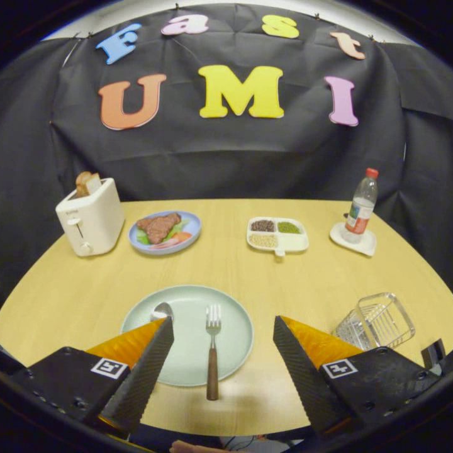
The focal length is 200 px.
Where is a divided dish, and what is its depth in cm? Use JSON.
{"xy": [277, 236], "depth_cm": 50.2}
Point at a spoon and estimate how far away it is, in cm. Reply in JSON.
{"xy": [162, 310], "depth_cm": 30.6}
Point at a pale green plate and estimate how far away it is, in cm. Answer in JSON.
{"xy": [193, 302], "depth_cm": 32.9}
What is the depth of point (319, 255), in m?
0.458
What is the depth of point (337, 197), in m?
0.903
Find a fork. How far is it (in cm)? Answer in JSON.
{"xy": [212, 352], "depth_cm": 24.3}
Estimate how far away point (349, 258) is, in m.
0.440
